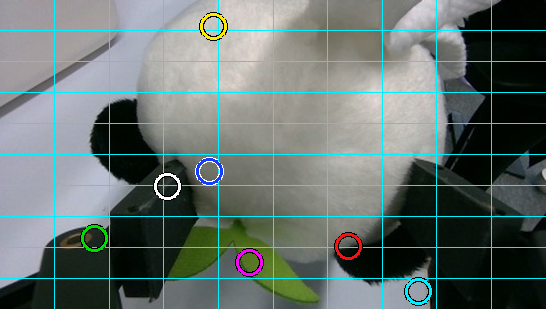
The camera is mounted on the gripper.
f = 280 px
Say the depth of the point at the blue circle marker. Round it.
9 cm

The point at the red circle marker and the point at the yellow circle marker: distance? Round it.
8 cm

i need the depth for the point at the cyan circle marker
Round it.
18 cm

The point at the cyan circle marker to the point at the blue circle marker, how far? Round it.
16 cm

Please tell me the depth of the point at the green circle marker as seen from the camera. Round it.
6 cm

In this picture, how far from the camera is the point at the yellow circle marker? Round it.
9 cm

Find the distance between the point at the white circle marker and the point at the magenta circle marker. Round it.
3 cm

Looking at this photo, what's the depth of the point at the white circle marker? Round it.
8 cm

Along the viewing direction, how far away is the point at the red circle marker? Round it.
9 cm

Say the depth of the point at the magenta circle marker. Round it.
9 cm

